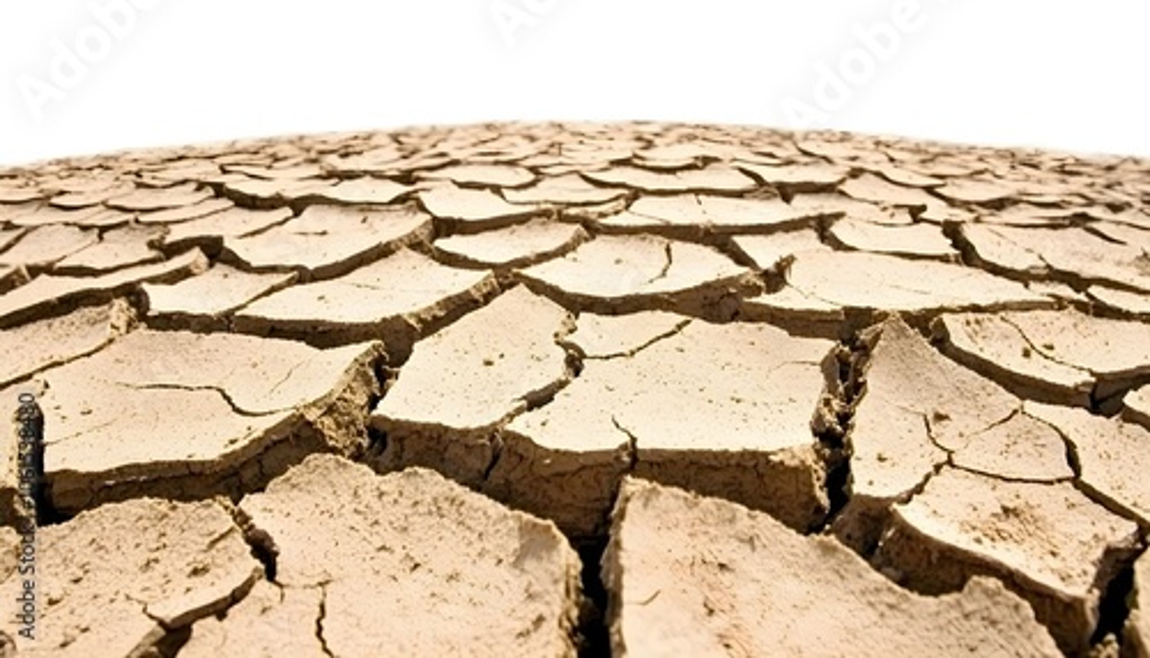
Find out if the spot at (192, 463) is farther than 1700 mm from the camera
No
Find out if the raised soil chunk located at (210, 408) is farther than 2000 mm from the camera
No
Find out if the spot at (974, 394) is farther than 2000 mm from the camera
No
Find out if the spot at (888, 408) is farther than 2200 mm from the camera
No
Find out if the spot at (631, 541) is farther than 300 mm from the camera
Yes
